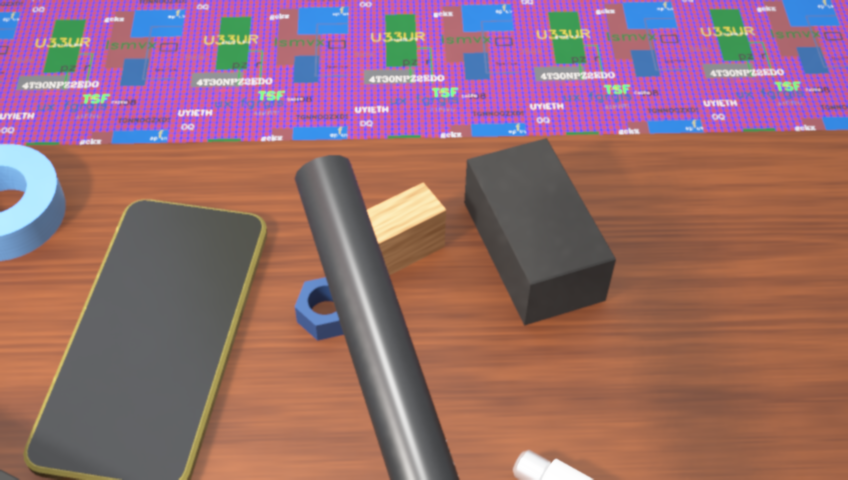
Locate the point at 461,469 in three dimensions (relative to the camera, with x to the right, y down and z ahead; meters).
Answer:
(0.016, 0.101, 0.492)

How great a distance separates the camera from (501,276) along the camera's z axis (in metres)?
0.551

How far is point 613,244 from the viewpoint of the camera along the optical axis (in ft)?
1.861

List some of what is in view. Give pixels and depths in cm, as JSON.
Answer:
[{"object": "phone", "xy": [149, 346], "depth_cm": 51.9}, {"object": "box", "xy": [537, 231], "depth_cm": 52.6}]

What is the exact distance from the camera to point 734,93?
1826mm

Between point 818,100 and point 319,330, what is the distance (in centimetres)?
149.1

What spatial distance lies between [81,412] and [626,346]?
0.826ft

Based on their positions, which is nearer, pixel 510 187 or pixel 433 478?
pixel 433 478

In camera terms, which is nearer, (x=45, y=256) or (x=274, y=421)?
(x=274, y=421)

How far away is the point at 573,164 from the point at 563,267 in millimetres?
102

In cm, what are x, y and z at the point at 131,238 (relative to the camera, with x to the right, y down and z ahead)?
(-14.5, -0.1, 55.6)

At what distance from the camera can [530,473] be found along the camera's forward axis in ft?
1.562

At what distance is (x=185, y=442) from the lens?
489 mm

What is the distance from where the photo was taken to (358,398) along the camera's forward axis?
51.3 centimetres

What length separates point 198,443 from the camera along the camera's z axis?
0.491m

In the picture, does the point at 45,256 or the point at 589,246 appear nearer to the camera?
the point at 589,246

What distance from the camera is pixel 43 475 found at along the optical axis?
0.484 meters

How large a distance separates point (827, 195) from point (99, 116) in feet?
4.622
